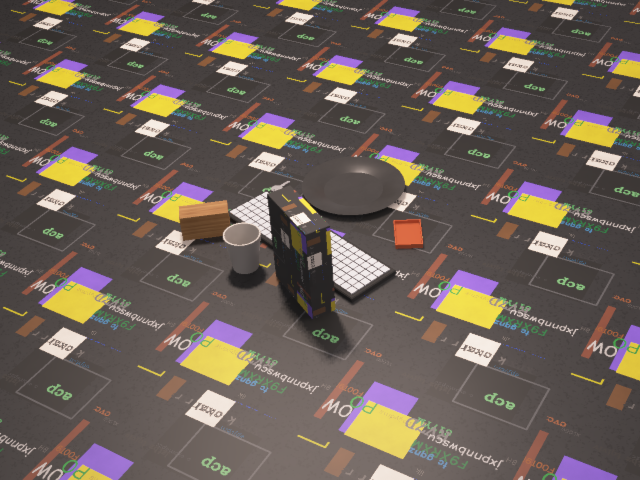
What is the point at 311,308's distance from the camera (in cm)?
196.8

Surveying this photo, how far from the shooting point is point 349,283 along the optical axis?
6.703 ft

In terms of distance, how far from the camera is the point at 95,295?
208.6 cm

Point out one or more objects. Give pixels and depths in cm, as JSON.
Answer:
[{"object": "box", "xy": [302, 251], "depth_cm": 189.8}, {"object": "plate", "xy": [353, 185], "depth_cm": 234.8}]

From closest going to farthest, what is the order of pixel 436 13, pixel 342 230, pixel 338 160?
pixel 342 230 → pixel 338 160 → pixel 436 13

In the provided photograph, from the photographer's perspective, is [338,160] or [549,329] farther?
[338,160]

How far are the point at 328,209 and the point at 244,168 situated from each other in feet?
0.98

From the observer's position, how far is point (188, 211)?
7.219ft

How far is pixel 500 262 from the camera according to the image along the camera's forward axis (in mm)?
2093

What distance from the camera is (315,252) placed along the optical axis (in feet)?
6.20

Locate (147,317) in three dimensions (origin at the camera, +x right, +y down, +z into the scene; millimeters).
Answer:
(-357, 161, 2020)

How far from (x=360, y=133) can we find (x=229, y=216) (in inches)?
18.76

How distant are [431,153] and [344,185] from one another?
0.838 ft

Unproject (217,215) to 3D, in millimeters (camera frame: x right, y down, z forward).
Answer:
(-230, -55, 2190)

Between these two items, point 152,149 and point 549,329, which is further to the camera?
point 152,149

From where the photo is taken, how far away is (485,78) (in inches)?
107.63

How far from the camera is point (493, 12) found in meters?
3.06

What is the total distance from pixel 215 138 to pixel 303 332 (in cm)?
79.6
